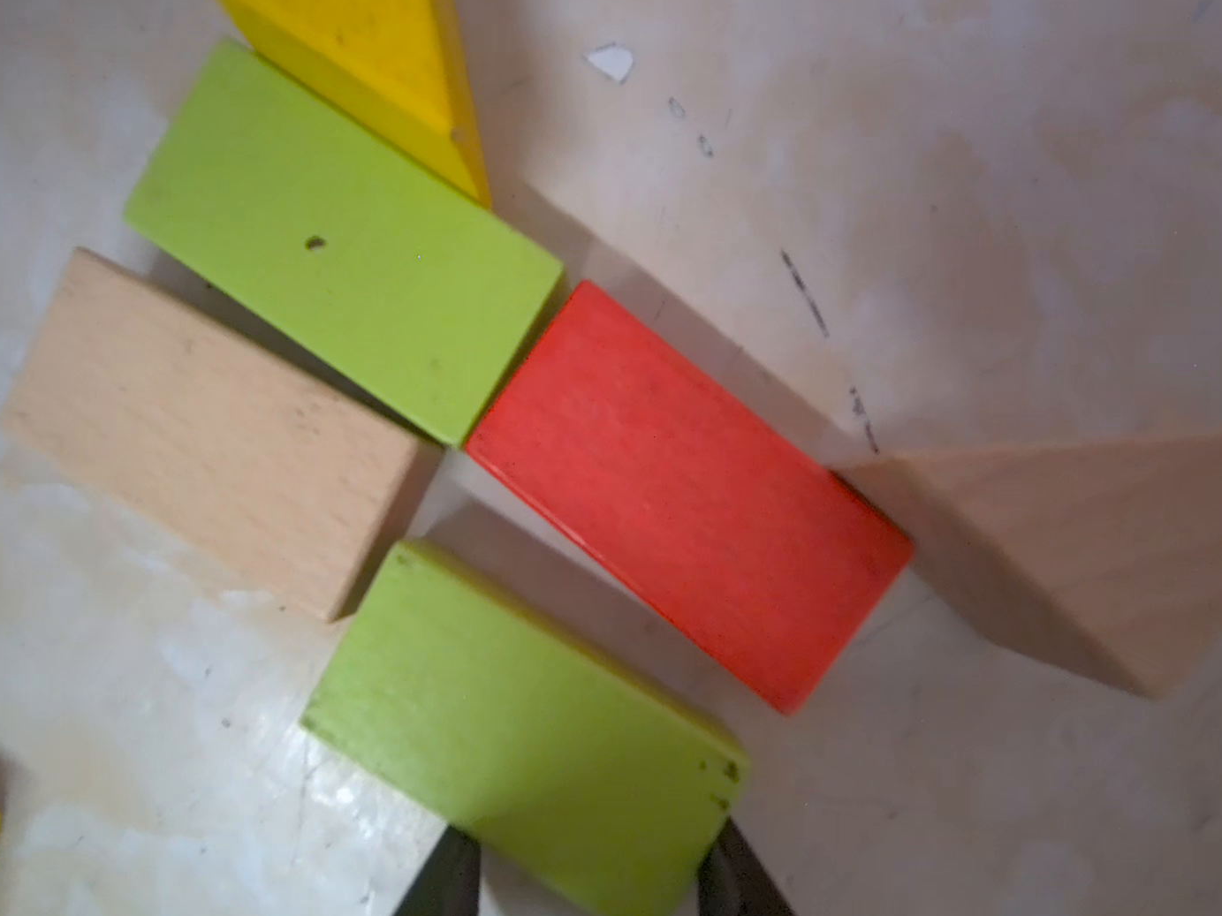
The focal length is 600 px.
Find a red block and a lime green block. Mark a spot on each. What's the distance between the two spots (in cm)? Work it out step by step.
Red block: at (686, 492), depth ~ 8.6 cm
Lime green block: at (527, 739), depth ~ 8.6 cm
Offset in the image plane ~ 4.1 cm
Depth offset = 8.6 - 8.6 = 0.0 cm
Distance = sqrt(offset in the image plane**2 + depth offset**2) = sqrt(4.1**2 + 0.0**2) = 4.1 cm
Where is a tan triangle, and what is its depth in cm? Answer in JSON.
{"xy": [1136, 554], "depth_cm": 7.0}
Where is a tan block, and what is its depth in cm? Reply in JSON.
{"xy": [217, 426], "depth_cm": 9.0}
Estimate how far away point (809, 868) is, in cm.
10.0
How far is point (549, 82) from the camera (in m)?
0.101
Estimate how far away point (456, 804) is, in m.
0.087
